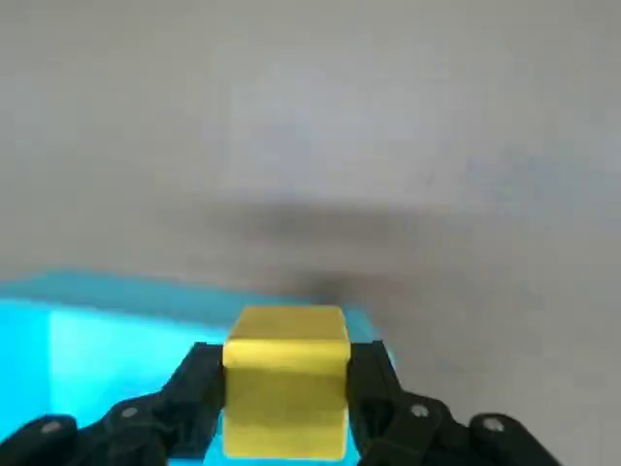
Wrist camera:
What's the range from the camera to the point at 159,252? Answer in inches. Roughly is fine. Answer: About 14 inches.
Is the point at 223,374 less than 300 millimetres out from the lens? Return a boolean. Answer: True
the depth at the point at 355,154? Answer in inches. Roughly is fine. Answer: About 13 inches.
